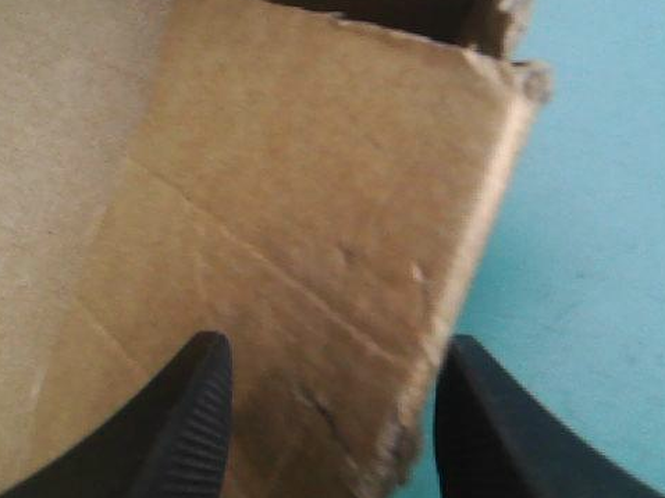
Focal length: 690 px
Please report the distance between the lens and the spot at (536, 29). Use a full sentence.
From the lens, the spot at (536, 29) is about 18.9 cm away.

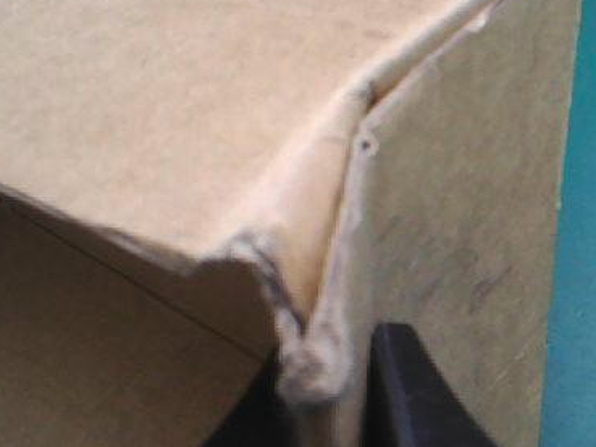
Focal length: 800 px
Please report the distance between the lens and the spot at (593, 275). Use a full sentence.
From the lens, the spot at (593, 275) is about 27.3 cm away.

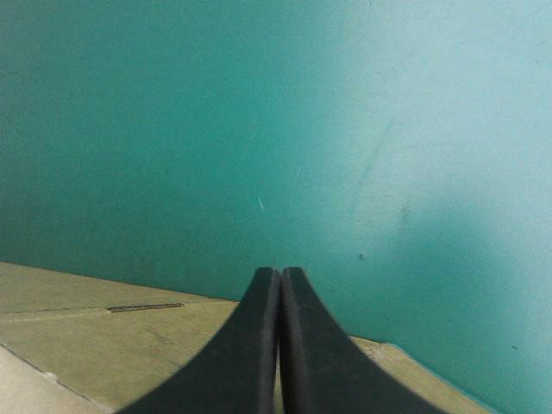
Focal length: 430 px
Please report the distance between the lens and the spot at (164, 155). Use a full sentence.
From the lens, the spot at (164, 155) is about 32.8 cm away.

